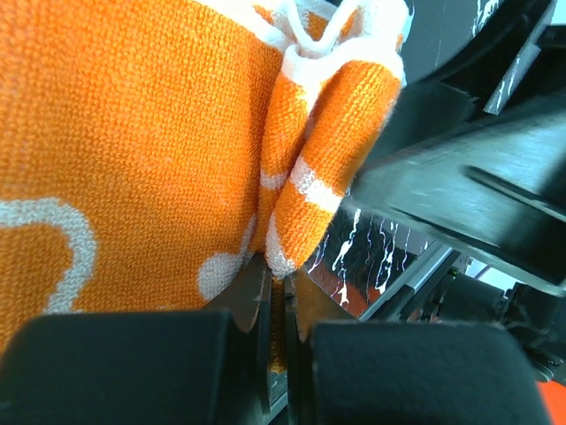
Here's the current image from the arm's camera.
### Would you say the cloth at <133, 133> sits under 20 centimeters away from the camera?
yes

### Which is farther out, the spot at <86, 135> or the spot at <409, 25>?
spot at <409, 25>

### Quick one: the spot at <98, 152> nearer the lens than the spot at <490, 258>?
yes

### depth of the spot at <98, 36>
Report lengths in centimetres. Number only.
8

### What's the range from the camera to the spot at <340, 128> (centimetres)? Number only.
11

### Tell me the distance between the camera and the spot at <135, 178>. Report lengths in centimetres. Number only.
10

